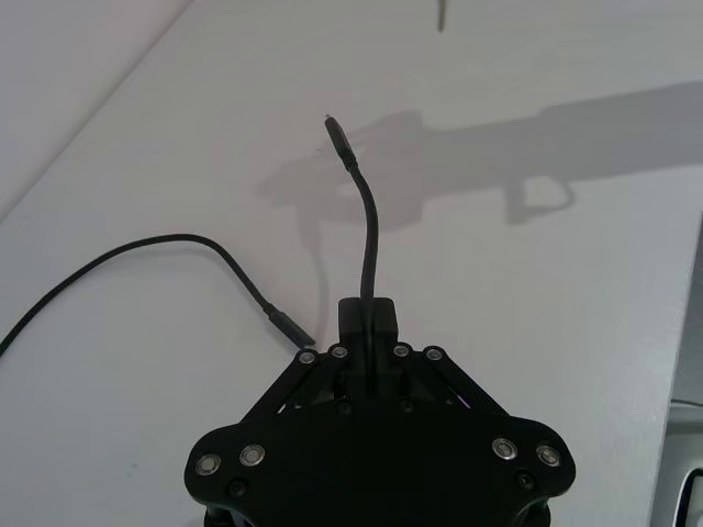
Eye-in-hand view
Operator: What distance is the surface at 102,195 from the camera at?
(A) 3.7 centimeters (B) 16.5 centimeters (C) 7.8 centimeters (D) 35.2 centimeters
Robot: D
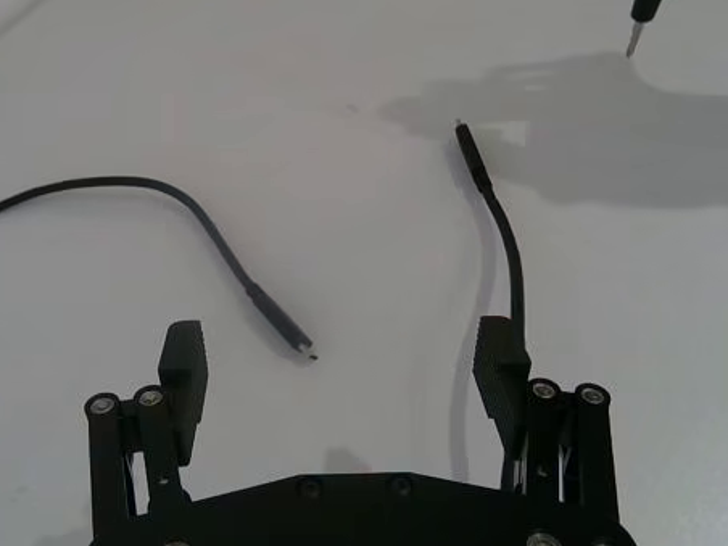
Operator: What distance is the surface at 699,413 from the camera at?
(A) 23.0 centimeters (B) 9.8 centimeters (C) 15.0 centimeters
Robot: A
